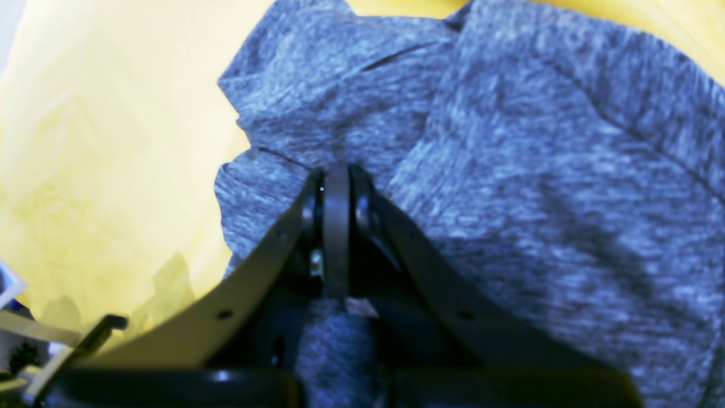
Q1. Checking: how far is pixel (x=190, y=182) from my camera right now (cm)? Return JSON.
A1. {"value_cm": 18.1}

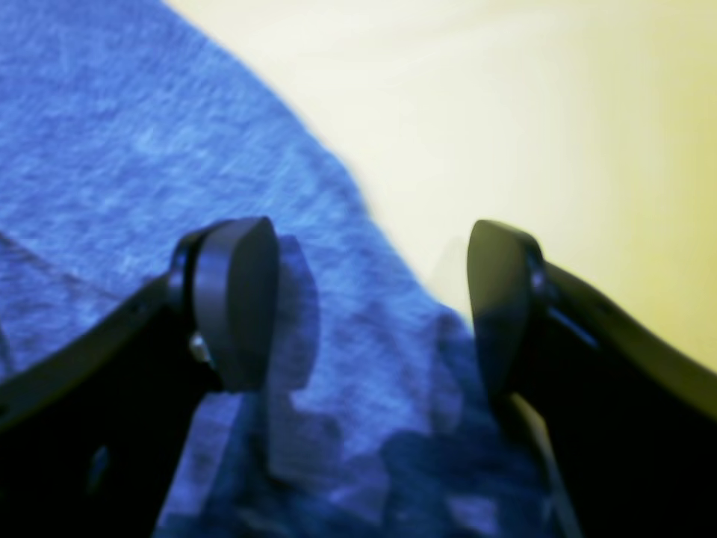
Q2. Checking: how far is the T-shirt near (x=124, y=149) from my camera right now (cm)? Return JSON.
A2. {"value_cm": 14.5}

